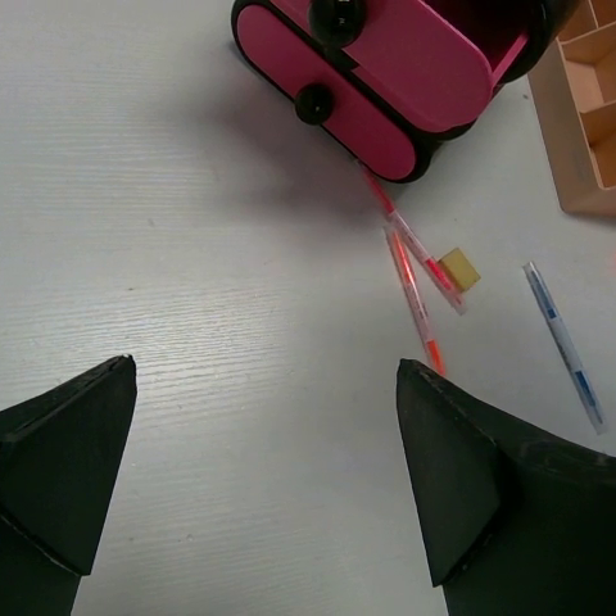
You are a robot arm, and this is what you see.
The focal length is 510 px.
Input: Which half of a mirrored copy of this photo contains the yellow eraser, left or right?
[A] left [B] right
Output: [A] left
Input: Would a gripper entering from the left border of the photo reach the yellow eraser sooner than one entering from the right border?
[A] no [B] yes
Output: [A] no
